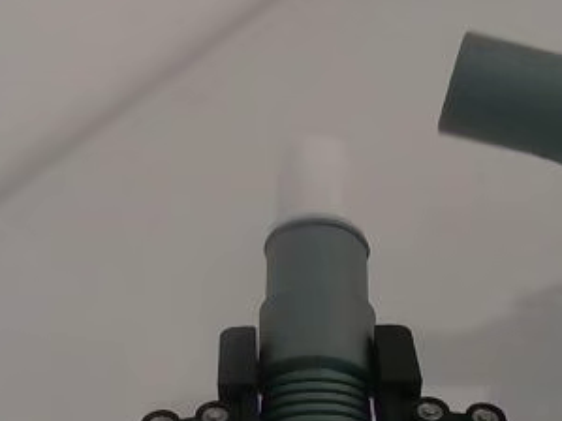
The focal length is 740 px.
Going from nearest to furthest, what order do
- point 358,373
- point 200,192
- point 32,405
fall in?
point 358,373 < point 32,405 < point 200,192

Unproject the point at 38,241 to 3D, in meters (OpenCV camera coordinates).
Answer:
(-0.107, 0.014, 0.328)

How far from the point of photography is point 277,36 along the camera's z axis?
47.5 cm

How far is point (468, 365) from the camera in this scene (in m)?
0.27

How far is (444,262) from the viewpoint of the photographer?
30.6 centimetres

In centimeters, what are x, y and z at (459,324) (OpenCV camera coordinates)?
(6.8, 4.4, 28.0)

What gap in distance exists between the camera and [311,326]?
14.9cm

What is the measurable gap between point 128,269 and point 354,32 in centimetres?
24.0

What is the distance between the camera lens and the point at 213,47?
0.47 meters

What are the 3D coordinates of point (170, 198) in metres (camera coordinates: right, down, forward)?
(-0.052, -0.005, 0.350)

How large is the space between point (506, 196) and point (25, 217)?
22.1 cm

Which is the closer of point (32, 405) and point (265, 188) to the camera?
point (32, 405)

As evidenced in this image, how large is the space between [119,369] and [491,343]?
139mm

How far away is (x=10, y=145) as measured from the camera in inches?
15.74

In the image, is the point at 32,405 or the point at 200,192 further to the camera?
the point at 200,192

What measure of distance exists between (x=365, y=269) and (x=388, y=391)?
0.03m

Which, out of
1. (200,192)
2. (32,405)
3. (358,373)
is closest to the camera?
(358,373)

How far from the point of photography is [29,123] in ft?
1.37

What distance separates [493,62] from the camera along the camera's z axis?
17.3 centimetres

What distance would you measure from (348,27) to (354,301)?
0.35m

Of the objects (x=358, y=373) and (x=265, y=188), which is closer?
(x=358, y=373)

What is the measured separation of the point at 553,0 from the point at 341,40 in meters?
0.15

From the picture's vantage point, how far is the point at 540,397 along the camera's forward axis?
255 millimetres
